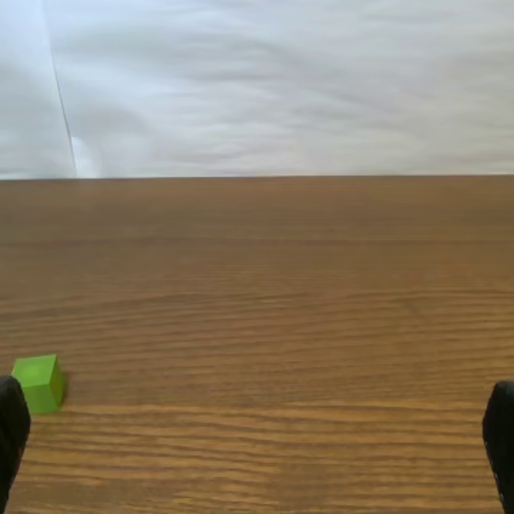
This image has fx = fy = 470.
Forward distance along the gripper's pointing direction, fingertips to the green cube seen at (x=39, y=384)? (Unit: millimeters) 124 mm
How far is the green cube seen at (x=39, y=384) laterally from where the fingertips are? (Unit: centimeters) Left 14.5 cm
